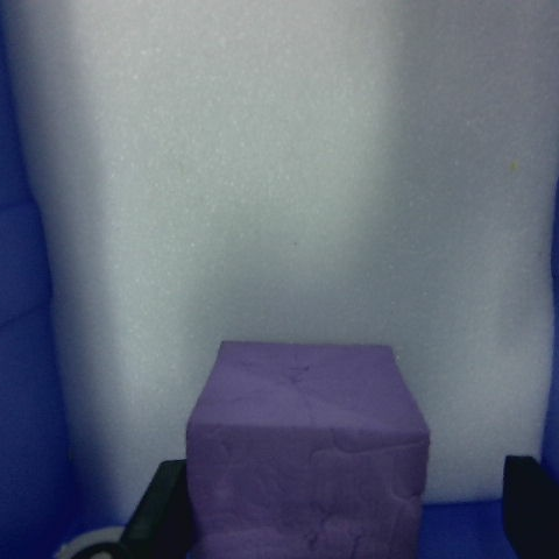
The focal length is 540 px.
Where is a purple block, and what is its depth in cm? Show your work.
Location: (310, 436)
Opposite edges: (188, 450), (427, 450)
Apparent span = 427 - 188 = 239 px
True span ~ 5.8 cm
Depth = focal length * true span / apparent span = 540 * 5.8 / 239 = 13.1 cm
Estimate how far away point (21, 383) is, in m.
0.16
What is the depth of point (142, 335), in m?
0.18
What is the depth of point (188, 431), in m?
0.13
